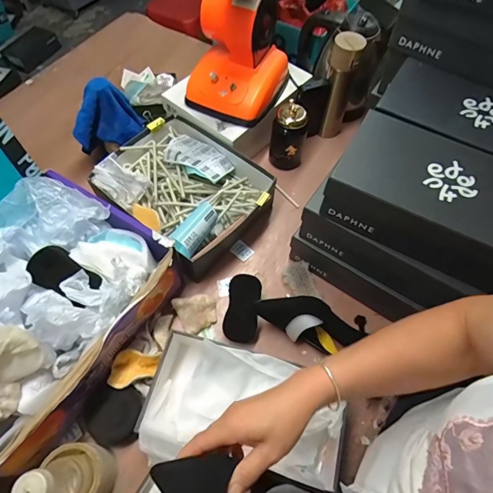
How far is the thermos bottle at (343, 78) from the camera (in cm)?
82.8
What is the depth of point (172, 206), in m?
0.70
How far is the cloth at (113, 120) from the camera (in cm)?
75.7
